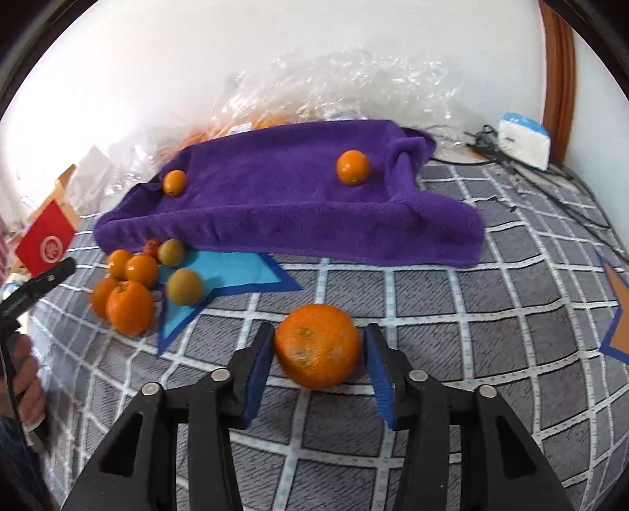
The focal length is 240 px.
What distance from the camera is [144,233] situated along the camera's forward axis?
194 mm

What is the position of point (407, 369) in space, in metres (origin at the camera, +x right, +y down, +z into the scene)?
(0.032, 0.038, 0.080)

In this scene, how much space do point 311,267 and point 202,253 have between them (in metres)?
0.102

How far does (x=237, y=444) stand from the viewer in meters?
0.092

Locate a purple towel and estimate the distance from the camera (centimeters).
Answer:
(299, 204), 15.1 centimeters

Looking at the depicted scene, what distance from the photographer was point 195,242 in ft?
0.617

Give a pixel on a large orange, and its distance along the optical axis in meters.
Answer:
[317,349], 0.094 meters

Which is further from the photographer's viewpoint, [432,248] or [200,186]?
[200,186]

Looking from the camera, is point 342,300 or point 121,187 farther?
point 121,187

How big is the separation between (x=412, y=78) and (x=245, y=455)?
0.459m

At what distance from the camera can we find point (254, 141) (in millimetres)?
308

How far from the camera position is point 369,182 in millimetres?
211

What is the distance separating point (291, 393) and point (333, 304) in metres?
0.058

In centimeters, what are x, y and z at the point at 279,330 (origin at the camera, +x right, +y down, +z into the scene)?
(-1.8, 2.9, 10.7)

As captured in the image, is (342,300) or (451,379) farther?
(342,300)

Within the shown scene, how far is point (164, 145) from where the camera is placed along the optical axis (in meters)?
0.341

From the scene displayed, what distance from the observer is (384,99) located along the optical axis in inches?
12.01

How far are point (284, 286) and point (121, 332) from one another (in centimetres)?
14.6

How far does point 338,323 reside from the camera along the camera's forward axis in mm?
102

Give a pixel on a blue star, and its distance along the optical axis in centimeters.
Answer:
(232, 271), 17.4 centimeters

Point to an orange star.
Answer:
(623, 326)
